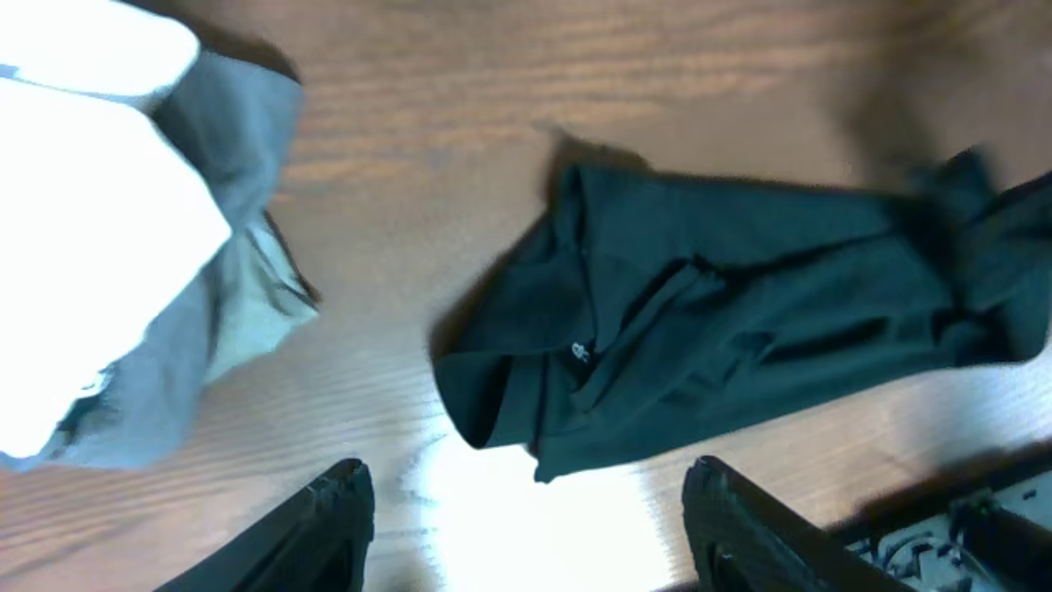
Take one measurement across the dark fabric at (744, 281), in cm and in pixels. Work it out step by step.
Actual span ≈ 19.3 cm
Edge pixels: (721, 179), (775, 417)
Span in pixels = √((775 - 721)² + (417 - 179)²) = 244 px
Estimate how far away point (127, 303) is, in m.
0.240
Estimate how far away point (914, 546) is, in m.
0.451
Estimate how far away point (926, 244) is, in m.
0.430
